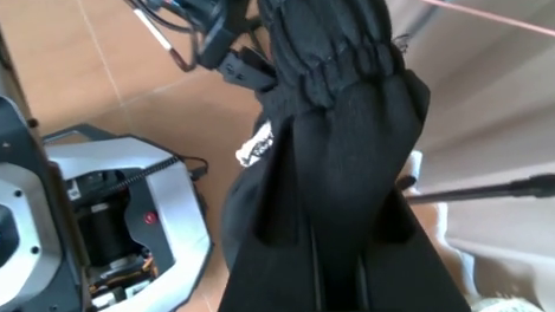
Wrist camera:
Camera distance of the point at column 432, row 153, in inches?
Estimated at 48.8 in.
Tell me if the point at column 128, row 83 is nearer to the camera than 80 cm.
no
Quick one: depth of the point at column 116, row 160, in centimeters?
It's about 98.9 cm away.
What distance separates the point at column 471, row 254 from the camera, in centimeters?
Around 125.4 cm.
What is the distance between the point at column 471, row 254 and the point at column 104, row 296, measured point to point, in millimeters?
That's roughly 1121 mm.
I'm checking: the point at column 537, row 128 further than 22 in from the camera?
yes
